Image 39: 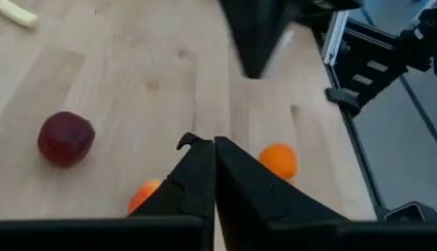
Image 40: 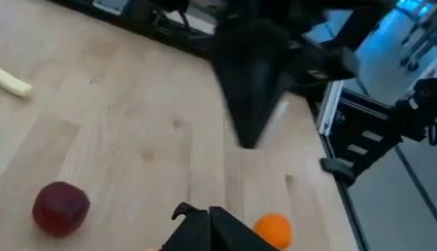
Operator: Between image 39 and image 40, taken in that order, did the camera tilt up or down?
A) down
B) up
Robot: B
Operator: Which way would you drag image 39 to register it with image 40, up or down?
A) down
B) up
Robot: A
